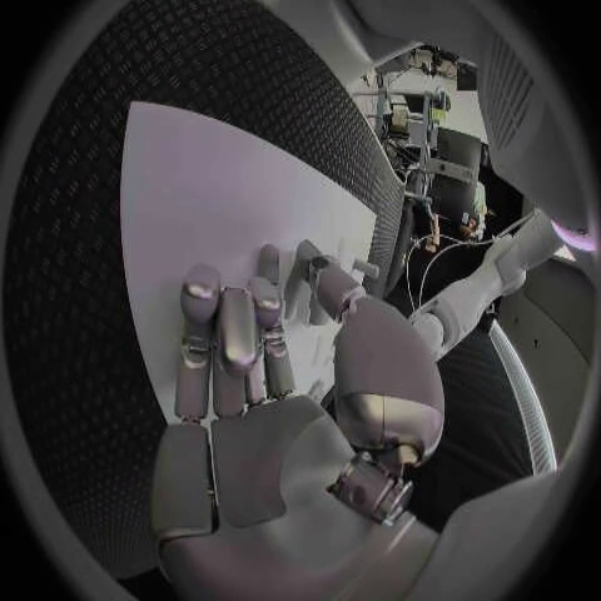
Query: camera to the board at (213, 188) distance pls
Write "null" for anything that's not in the picture.
Result: About 88 mm from the camera.
